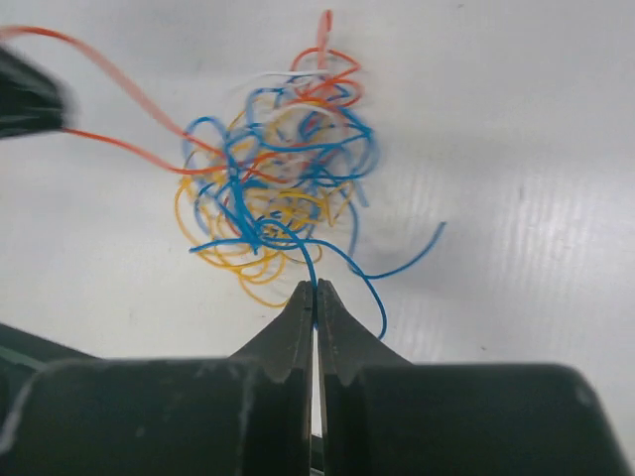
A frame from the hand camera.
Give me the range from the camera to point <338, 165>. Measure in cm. 23.0 centimeters
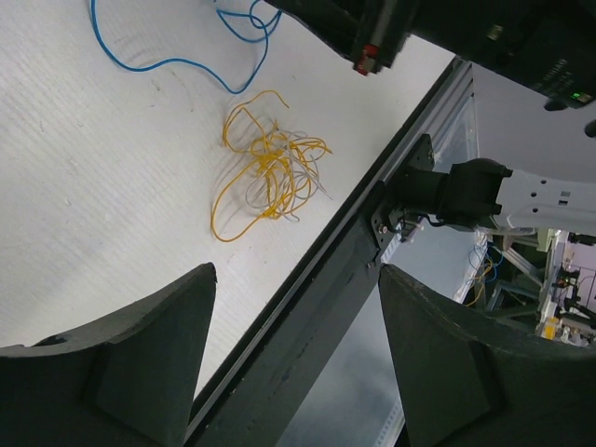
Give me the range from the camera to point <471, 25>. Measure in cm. 18.5 centimeters
